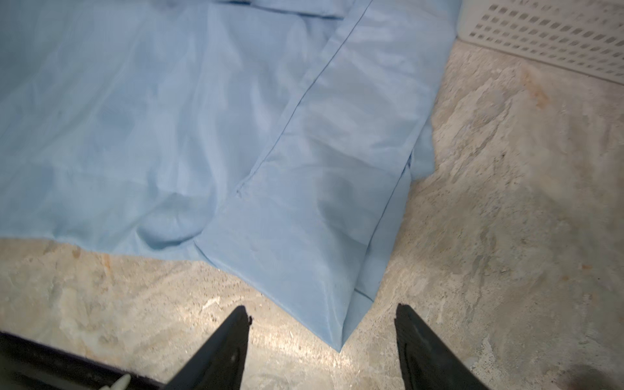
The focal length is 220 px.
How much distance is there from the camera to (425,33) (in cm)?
29.1

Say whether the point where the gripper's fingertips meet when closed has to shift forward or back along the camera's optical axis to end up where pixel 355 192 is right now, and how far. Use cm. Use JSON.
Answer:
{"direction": "forward", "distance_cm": 15.0}

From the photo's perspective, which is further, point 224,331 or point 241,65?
point 241,65

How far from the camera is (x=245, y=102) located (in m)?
0.29

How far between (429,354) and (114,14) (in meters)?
0.52

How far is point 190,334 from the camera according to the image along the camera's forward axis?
0.809 feet

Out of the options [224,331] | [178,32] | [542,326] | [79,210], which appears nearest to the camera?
[224,331]

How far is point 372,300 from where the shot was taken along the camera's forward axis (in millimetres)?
237

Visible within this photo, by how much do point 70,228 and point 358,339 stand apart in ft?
1.23

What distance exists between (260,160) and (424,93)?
0.706ft

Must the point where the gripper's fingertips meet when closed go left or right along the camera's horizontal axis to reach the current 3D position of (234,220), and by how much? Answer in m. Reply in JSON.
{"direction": "left", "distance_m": 0.099}

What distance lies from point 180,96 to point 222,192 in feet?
0.47

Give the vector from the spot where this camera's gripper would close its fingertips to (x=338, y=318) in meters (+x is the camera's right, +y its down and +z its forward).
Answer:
(0.019, 0.063, 0.117)

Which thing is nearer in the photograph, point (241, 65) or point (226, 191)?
point (226, 191)

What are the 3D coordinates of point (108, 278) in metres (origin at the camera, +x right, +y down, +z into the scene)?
(-0.255, 0.097, 0.263)

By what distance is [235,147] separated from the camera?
0.909 ft

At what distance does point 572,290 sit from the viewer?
0.765 feet

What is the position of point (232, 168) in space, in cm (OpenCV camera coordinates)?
(-10.9, -2.7, 27.2)

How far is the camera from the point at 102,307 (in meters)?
0.26

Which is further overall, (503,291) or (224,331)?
(503,291)

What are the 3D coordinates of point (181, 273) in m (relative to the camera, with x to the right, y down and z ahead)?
(-0.164, 0.090, 0.259)

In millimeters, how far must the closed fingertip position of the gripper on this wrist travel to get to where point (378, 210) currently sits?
166

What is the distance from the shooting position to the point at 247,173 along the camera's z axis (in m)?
0.27

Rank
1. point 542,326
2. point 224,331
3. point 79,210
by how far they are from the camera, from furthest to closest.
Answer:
point 79,210, point 542,326, point 224,331

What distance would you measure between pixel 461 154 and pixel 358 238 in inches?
6.42

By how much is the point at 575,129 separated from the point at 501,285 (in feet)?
0.67

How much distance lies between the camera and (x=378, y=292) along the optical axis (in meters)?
0.24
